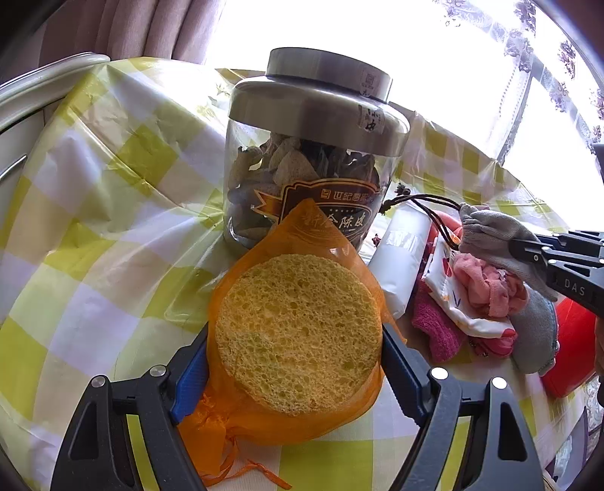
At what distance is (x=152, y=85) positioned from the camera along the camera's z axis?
0.15m

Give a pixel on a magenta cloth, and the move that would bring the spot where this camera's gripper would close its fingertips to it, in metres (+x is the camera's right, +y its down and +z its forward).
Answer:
(438,325), offset (0.109, 0.015, 0.021)

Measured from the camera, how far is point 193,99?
211 millimetres

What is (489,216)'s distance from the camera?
0.537ft

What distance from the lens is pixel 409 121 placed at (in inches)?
14.66

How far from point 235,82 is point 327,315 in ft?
1.45

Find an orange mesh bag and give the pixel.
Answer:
[264,419]

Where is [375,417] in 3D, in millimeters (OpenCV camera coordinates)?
(50, 99, 119)

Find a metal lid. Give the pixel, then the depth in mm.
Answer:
[318,113], 103 mm

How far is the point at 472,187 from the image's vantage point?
40.2 cm

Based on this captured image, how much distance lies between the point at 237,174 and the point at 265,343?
4.52 inches

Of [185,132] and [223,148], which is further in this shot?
[223,148]

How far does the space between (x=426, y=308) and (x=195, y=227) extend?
0.696 feet

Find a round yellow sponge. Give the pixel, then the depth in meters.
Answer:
(298, 332), 0.094 meters

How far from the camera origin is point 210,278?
172 mm

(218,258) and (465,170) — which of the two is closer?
(218,258)

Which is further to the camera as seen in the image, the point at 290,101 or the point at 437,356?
the point at 437,356

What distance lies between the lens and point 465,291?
0.17 m

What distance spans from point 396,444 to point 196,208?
26.6 centimetres

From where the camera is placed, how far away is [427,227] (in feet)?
0.64

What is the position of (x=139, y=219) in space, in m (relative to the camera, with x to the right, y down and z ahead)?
(-0.146, -0.038, 0.176)

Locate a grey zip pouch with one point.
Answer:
(536,332)
